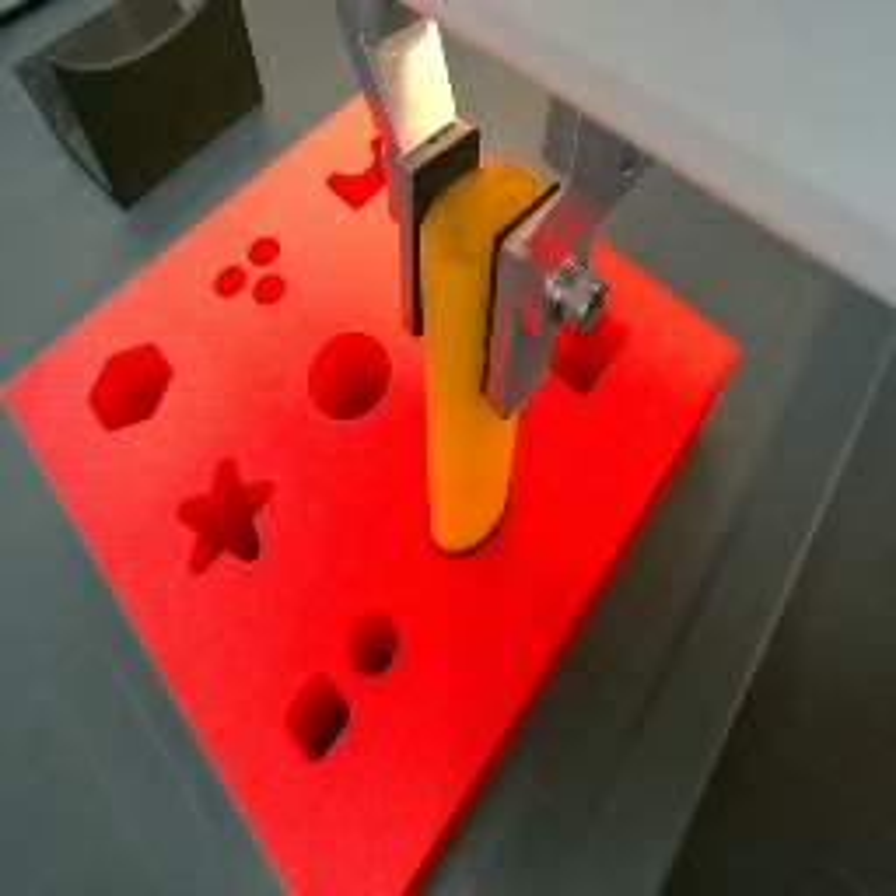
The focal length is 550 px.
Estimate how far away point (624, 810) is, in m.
0.207
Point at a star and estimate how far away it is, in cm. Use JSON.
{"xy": [222, 519], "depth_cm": 22.5}
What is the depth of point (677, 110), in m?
0.064
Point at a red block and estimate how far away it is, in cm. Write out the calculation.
Position in the image: (257, 509)
Opposite edges: (76, 332), (561, 638)
Size in the image = √((561 - 76)² + (638 - 332)²) = 573 px
Actual size ≈ 23.1 cm
Distance = focal length · actual size / size in the image = 550 · 23.1 / 573 = 22.2 cm
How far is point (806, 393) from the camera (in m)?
0.279
